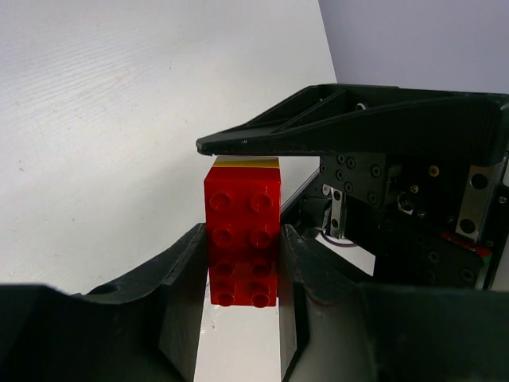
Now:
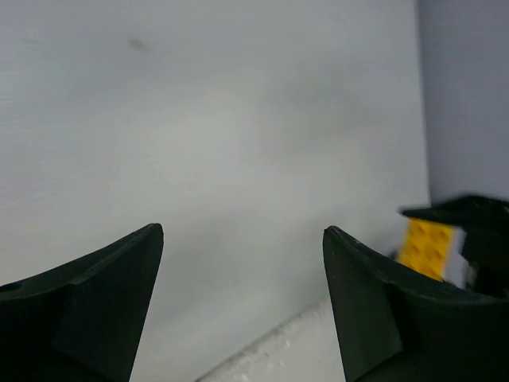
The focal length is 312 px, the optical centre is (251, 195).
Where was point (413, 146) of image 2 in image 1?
[315, 52]
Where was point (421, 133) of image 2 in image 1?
[322, 36]
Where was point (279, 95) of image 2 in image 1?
[119, 12]
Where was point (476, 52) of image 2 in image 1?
out of view
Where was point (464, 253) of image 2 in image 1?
moved
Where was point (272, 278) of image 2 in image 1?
hidden
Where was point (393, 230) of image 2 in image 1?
hidden
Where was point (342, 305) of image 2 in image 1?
on the gripper
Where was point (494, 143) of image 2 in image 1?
[397, 34]
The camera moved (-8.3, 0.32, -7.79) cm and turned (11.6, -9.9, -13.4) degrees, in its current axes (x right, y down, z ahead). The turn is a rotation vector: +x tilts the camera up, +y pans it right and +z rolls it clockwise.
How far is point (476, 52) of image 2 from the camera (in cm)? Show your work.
In image 1: out of view, so can't triangulate
Depth by eye ≈ 63.8 cm
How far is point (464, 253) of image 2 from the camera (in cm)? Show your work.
In image 1: it moved, so can't triangulate
Depth by eye ≈ 28.1 cm
